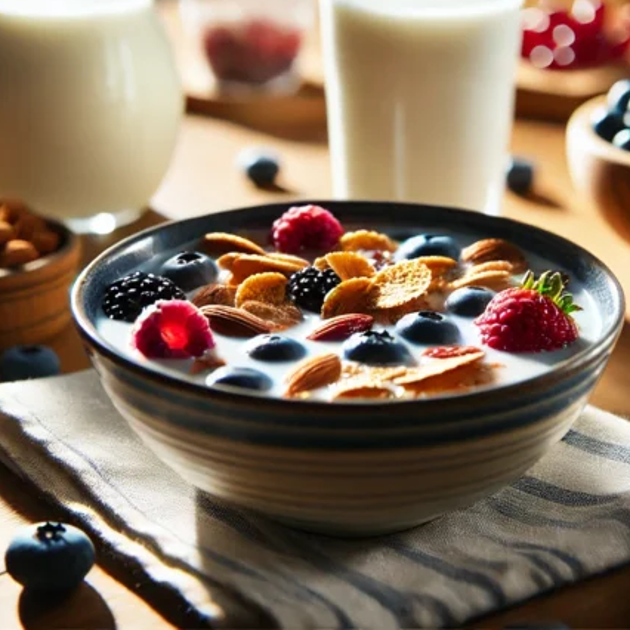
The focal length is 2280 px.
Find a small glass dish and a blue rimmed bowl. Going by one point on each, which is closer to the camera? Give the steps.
Small glass dish: pixel (249, 36), depth ≈ 111.5 cm
Blue rimmed bowl: pixel (352, 438), depth ≈ 66.6 cm
Compare the depths: 66.6 < 111.5
Closer to the camera: blue rimmed bowl
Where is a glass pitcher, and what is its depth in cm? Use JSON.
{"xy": [61, 40], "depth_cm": 92.3}
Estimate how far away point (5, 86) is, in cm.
92.4
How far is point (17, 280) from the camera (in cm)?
82.4
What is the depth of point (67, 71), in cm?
92.3
